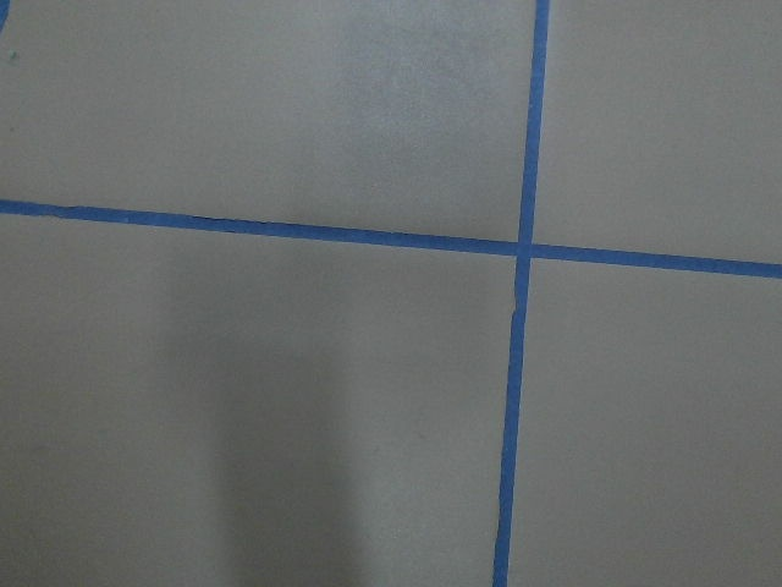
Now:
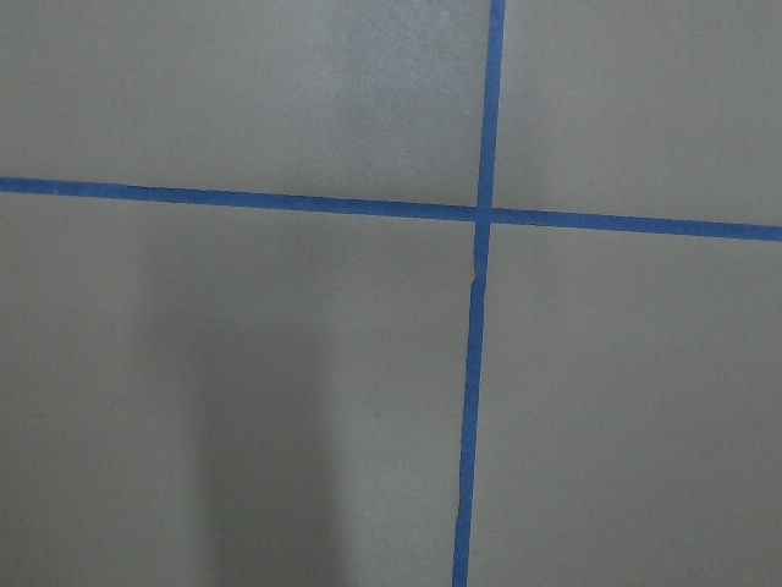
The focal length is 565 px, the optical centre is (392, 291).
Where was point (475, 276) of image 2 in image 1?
[516, 308]
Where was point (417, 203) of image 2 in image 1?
[462, 238]
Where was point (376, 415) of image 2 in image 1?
[421, 437]
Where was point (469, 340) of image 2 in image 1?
[510, 368]
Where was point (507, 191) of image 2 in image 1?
[548, 228]
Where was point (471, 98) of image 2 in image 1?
[513, 141]
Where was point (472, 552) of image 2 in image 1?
[510, 571]
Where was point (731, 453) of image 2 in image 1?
[759, 481]
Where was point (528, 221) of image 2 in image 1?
[566, 257]
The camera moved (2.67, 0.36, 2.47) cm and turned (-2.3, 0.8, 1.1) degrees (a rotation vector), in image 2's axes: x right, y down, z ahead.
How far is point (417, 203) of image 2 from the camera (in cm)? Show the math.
Same point in image 1: (462, 238)
Lens distortion: small
Corrected for the turn = (462, 238) rotated by (2.3, -0.8, -1.1) degrees = (453, 214)
Parallax in x = 453 - 417 = 36 px
Pixels from centre = 453 - 392 = 61 px
Depth = (focal length * move right - pixels from centre * move ahead) / parallax = (565 * 2.67 - 61 * 2.47) / 36 = (1508.55 - 150.67) / 36 = 1357.88 / 36 = 37.7 cm
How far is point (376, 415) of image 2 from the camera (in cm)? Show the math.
Same point in image 1: (421, 437)
Lens distortion: small
Corrected for the turn = (421, 437) rotated by (2.3, -0.8, -1.1) degrees = (415, 412)
Parallax in x = 415 - 376 = 39 px
Pixels from centre = 415 - 392 = 23 px
Depth = (focal length * move right - pixels from centre * move ahead) / parallax = (565 * 2.67 - 23 * 2.47) / 39 = (1508.55 - 56.81) / 39 = 1451.74 / 39 = 37.2 cm
